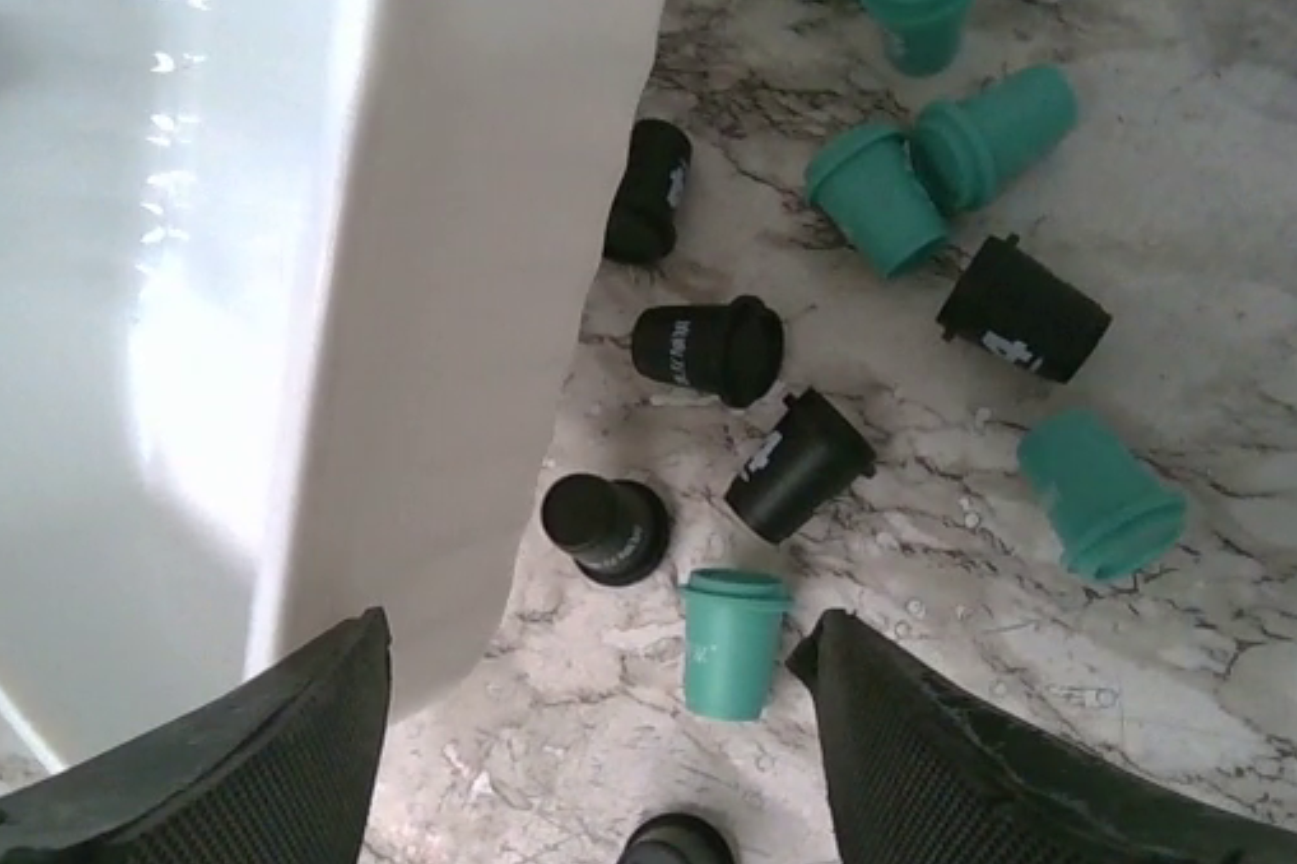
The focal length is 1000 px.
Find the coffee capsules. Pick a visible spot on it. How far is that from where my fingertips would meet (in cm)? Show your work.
Where the fingertips would meet: at (576, 645), depth ≈ 14.9 cm
Coffee capsules: at (732, 640), depth ≈ 29.8 cm
Forward = object depth - fingertip depth = 29.8 - 14.9 = 14.9 cm
Right of the fingertips ≈ 4.1 cm
Down from the fingertips ≈ 1.7 cm
Straight-line distance = sqrt(forward^2 + right^2 + down^2) = sqrt(14.9^2 + 4.1^2 + 1.7^2) = 15.5 cm
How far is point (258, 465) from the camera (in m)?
0.239
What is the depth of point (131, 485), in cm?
25.2
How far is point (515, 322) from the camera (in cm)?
16.0
